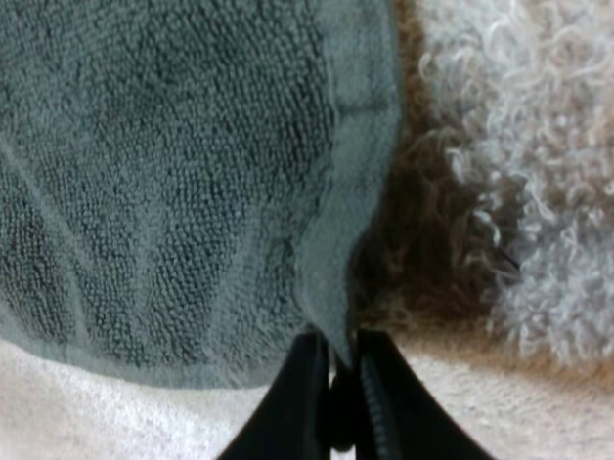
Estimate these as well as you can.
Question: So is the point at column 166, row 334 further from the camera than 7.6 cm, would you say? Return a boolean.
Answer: true

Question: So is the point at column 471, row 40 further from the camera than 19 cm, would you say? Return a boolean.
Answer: false

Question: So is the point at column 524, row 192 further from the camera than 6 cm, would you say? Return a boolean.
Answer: true

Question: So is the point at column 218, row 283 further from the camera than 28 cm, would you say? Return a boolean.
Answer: false

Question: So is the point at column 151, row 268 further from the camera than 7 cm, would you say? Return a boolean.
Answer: true

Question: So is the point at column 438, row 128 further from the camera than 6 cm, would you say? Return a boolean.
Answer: true

